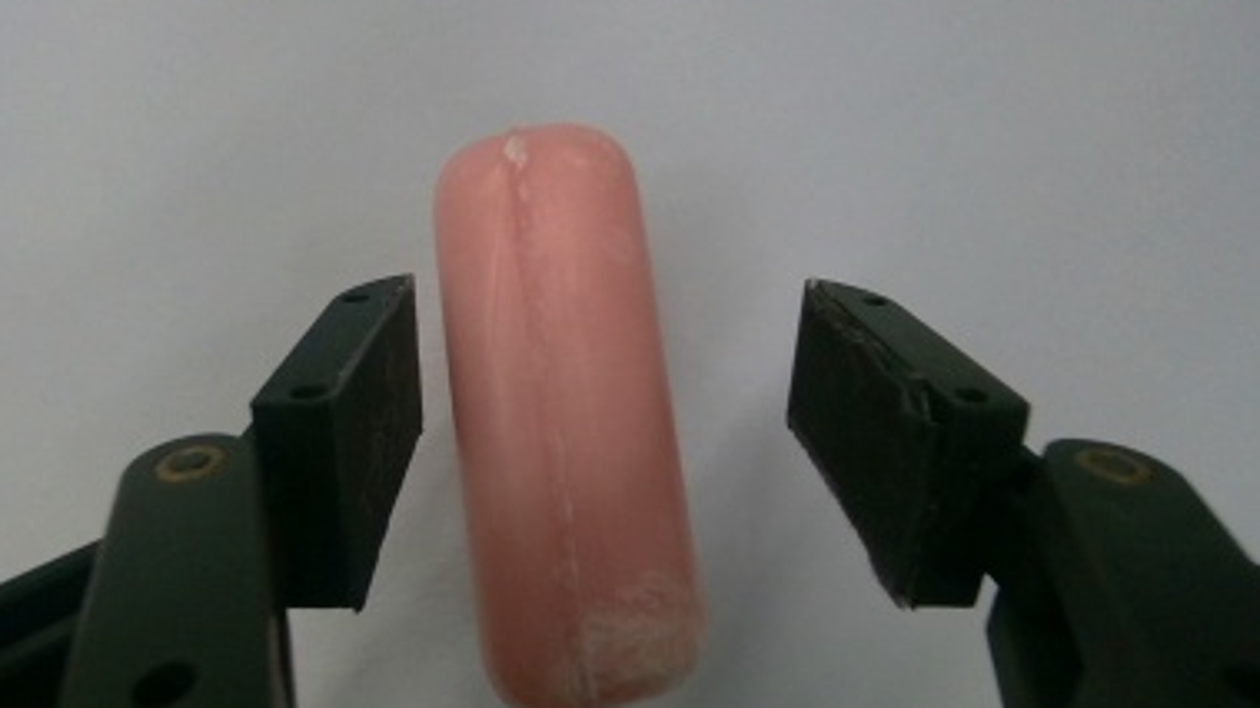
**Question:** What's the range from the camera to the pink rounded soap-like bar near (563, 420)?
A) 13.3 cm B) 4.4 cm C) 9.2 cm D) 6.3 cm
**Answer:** C

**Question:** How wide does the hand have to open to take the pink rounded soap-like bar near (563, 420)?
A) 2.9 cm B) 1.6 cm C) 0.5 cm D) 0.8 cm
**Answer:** A

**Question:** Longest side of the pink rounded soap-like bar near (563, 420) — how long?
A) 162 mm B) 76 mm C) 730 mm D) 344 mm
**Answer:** B

